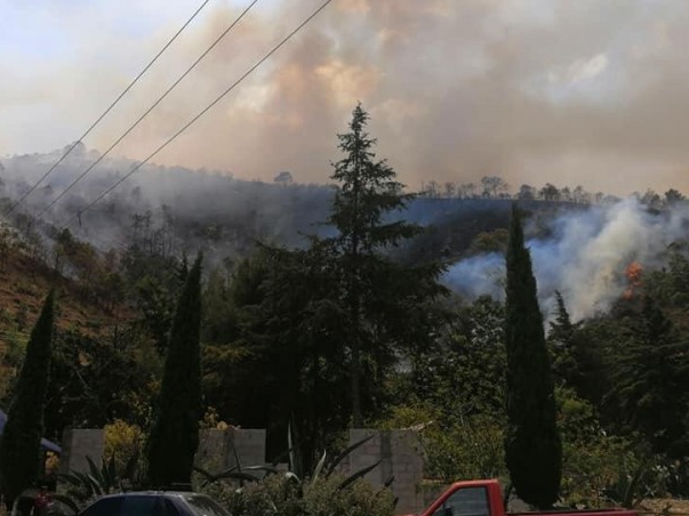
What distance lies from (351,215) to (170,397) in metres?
13.2

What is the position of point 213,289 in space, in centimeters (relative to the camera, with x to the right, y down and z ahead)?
(-760, 182, 3832)

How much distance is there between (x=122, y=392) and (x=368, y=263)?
1372cm

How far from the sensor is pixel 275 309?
28.1 meters

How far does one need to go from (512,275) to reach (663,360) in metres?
30.6

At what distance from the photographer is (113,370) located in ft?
104

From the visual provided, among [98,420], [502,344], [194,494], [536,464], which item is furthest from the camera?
[502,344]

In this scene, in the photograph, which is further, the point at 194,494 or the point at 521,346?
the point at 521,346

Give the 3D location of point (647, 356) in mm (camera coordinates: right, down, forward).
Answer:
(18963, 6201, 42448)

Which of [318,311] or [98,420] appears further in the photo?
[98,420]

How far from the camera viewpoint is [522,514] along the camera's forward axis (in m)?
10.5

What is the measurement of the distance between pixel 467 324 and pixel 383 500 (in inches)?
1468

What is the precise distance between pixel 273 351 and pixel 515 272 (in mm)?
14866

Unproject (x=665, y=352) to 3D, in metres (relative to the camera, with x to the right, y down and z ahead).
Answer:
(19.85, 5.84, 41.94)

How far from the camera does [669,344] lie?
42.0 meters

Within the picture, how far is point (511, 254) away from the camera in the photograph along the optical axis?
16640mm

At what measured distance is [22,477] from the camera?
1610 centimetres

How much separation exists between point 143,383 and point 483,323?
28288mm

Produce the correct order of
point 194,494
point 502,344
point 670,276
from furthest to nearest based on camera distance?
point 670,276
point 502,344
point 194,494

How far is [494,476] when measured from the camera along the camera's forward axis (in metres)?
17.4

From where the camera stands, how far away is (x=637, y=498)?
50.7ft

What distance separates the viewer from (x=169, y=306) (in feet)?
134

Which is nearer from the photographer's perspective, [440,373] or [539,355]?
[539,355]
